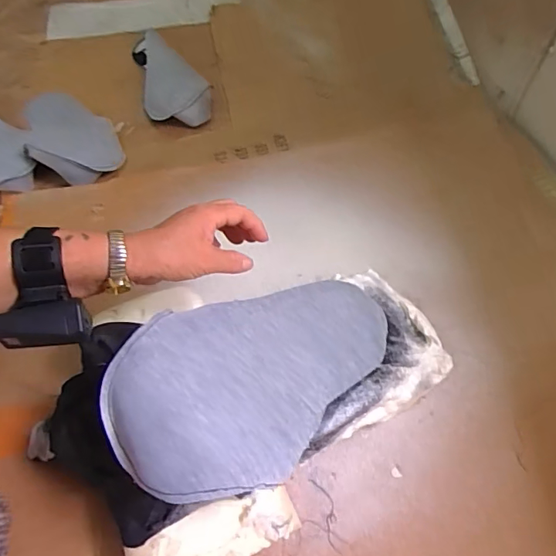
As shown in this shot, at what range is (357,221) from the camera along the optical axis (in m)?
0.688

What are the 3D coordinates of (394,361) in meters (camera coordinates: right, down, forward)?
(0.117, 0.084, 0.493)

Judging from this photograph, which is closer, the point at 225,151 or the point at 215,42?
the point at 225,151

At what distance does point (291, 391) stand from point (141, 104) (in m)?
0.705

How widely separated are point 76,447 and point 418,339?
36.4 centimetres

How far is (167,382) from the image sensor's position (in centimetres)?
40.8

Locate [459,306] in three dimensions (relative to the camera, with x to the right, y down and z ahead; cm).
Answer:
(22.4, 3.5, 60.8)

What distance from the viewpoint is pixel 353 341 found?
48.4 cm

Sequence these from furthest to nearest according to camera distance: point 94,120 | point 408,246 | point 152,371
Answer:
1. point 94,120
2. point 408,246
3. point 152,371

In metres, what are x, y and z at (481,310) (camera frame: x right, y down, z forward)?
(0.250, 0.040, 0.604)

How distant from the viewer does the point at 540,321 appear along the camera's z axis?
60.1cm

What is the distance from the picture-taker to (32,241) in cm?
39.4

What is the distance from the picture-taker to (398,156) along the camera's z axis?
74.6cm

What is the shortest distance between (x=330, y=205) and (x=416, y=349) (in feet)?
0.903

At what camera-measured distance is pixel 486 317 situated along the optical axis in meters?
0.600

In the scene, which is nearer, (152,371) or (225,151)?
(152,371)

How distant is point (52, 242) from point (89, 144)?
49.0 centimetres

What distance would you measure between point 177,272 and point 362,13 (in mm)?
874

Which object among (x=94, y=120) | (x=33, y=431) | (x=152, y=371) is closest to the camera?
(x=152, y=371)

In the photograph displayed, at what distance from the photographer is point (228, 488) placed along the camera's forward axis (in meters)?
0.368

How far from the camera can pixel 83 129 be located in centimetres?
87.5

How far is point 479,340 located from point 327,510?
264mm
